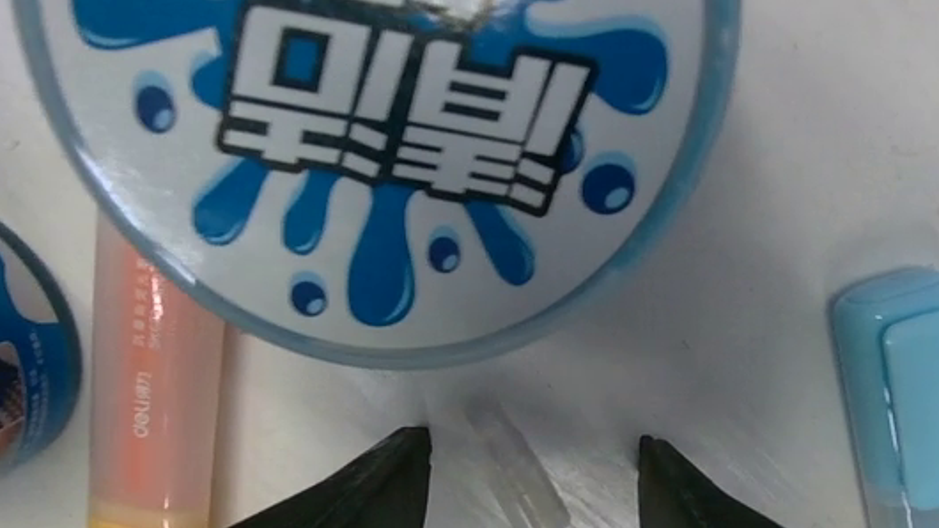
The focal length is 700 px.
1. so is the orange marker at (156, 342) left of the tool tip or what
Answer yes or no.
Yes
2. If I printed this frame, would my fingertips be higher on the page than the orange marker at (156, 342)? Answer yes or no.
No.
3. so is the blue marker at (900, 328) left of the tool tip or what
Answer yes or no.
No
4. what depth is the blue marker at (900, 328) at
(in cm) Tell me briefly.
The camera is 12.6 cm from the blue marker at (900, 328).
